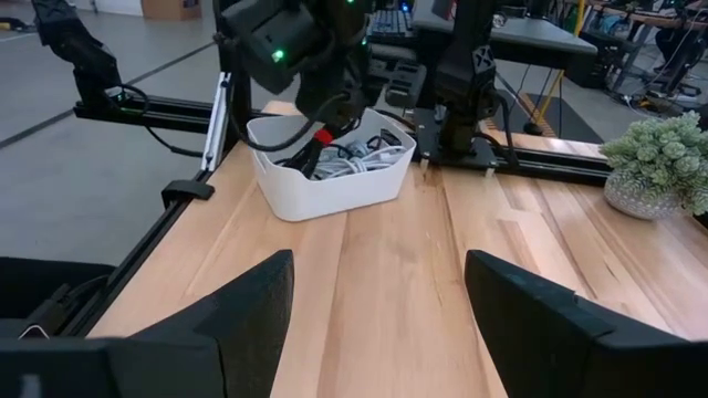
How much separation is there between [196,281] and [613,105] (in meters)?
4.416

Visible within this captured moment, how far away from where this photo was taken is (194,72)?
324.7 centimetres

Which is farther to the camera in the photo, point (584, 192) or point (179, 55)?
point (179, 55)

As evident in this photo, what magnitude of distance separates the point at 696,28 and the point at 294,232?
4.829 meters

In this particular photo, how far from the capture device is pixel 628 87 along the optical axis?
3791 mm

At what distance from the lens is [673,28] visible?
141.79 inches

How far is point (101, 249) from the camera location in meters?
1.468

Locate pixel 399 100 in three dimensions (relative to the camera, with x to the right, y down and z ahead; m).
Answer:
(0.053, -0.109, 0.387)

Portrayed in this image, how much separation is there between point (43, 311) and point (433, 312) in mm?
320

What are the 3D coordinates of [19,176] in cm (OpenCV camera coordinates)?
(-168.4, -12.6, 180.9)

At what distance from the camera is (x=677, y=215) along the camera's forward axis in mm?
494

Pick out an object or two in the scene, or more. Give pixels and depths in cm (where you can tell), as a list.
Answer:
- white bin (331, 194): 43.4 cm
- red tie (321, 135)

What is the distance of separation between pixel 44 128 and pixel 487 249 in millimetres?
2783

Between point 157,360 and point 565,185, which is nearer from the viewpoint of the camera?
point 157,360

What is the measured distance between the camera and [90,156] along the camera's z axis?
202.1 cm

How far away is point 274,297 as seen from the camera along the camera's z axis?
0.276 ft

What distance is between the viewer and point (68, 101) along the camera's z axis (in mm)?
2565
